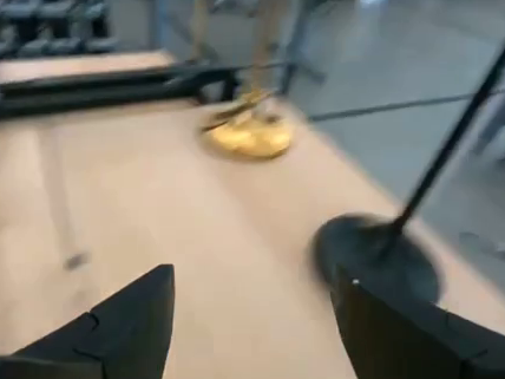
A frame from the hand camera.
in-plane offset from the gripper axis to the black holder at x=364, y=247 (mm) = right by 63, down by 26
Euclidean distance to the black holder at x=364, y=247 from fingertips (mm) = 102
